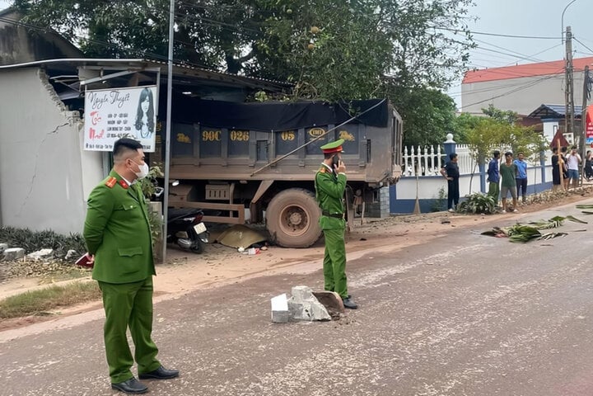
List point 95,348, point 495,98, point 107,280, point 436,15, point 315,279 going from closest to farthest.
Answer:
point 107,280, point 95,348, point 315,279, point 436,15, point 495,98

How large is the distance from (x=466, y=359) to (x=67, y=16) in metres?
13.0

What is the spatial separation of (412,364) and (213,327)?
1994mm

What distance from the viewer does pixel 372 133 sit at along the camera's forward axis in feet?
31.6

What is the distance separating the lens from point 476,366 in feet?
13.5

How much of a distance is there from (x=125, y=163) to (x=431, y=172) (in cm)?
1242

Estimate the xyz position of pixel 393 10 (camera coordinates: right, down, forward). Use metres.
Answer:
(2.08, -4.03, 11.98)

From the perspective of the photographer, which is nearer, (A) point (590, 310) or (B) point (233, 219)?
(A) point (590, 310)

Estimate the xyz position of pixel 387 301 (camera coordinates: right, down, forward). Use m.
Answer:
(0.98, 1.11, 5.98)

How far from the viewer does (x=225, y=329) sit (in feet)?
17.0

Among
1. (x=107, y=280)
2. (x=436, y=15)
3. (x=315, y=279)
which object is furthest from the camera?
(x=436, y=15)

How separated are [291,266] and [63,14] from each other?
30.3 ft

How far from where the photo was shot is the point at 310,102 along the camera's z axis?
392 inches

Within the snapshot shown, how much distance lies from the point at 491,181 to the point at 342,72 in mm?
6398

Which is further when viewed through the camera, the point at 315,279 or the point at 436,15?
the point at 436,15

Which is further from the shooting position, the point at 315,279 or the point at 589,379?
the point at 315,279

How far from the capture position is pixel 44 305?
6.36 metres

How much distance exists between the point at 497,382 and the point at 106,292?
2.72m

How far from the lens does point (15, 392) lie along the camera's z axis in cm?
393

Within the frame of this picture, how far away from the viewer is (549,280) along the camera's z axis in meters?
6.70

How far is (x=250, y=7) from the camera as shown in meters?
13.2

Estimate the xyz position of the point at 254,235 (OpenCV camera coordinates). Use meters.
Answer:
(-0.79, 0.70, 10.41)

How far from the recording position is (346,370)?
4086 mm
